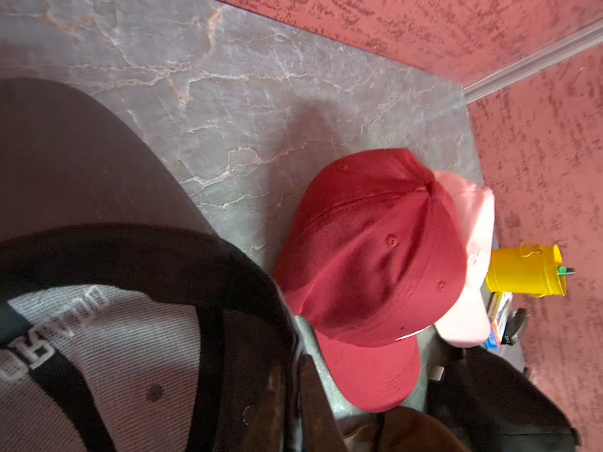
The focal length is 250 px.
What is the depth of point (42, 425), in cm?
11.9
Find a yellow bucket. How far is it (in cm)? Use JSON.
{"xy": [522, 269], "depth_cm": 51.1}
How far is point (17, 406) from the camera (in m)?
0.115
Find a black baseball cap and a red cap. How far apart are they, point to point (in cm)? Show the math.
Black baseball cap: pixel (115, 333), depth ≈ 13.9 cm
Red cap: pixel (372, 262), depth ≈ 17.3 cm
Gap across the image ≈ 15.5 cm
Depth gap = 17.3 − 13.9 = 3.4 cm
Straight-line distance = √(gap across the image² + depth gap²) = √(15.5² + 3.4²) = 15.9 cm
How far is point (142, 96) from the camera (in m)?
0.177
